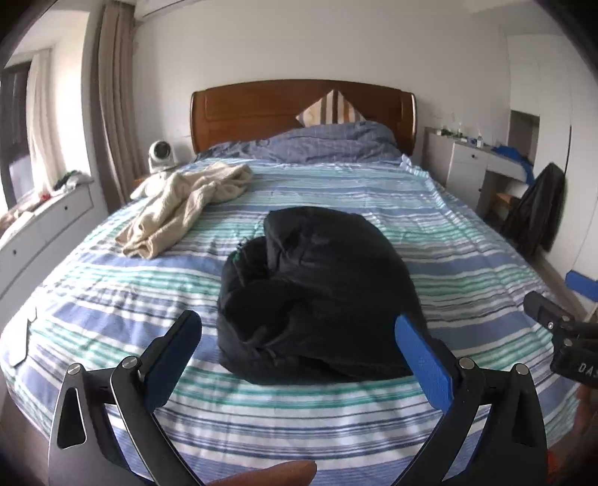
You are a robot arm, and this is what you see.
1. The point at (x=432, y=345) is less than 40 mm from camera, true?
no
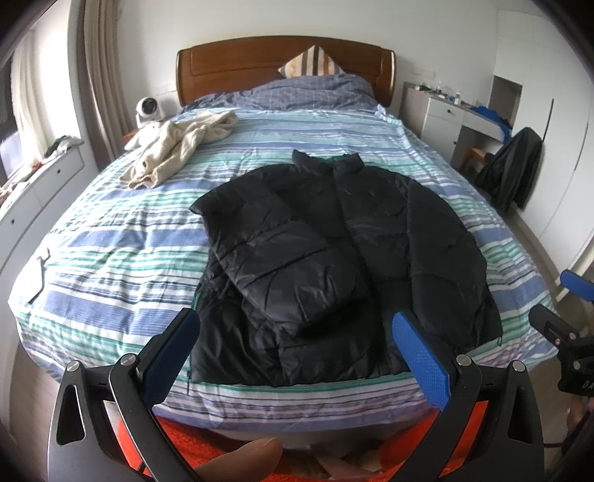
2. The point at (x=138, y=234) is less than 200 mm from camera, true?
no
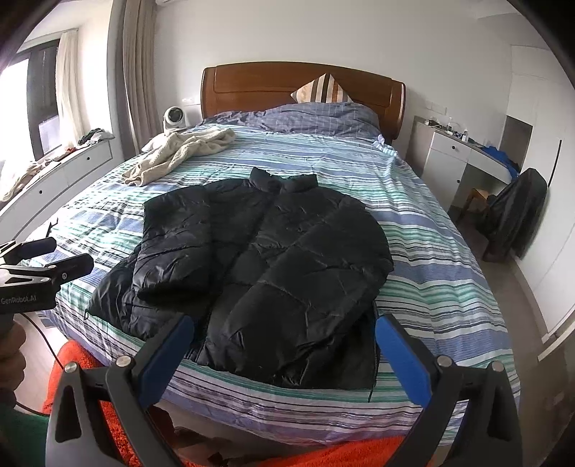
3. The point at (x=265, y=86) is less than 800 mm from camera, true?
no
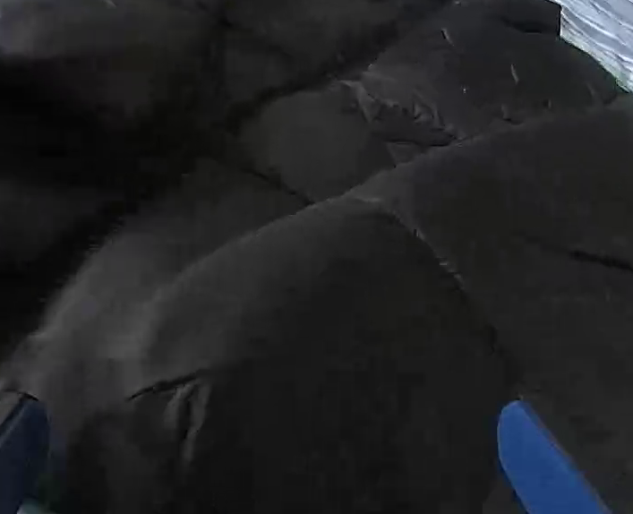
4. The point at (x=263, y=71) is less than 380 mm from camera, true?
yes
